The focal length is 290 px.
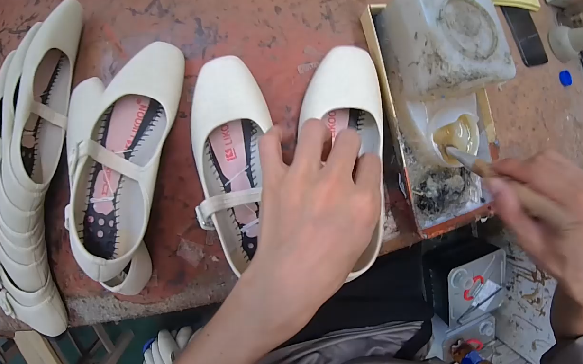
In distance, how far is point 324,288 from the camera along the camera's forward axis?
18.9 centimetres

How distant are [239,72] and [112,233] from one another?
205 mm

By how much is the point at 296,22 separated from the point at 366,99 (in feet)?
0.442

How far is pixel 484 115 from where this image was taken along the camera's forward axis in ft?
0.992

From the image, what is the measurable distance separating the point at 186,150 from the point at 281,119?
0.113m

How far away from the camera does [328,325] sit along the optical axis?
15.66 inches

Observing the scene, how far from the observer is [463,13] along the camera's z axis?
21.0 centimetres

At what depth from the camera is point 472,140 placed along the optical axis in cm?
28.9

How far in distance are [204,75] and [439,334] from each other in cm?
101.6

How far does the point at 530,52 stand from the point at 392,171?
1.109 feet

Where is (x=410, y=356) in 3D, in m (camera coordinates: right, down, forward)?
(0.175, 0.279, 0.373)

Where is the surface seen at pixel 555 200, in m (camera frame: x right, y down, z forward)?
(0.181, 0.012, 0.140)

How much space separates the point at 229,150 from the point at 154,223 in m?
0.125

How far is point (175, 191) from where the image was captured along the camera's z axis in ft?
1.041

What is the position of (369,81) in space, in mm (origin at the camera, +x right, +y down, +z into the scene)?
(78, -107, 286)

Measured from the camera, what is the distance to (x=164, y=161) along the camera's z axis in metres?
0.313

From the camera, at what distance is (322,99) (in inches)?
11.20

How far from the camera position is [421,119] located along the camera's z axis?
0.291m
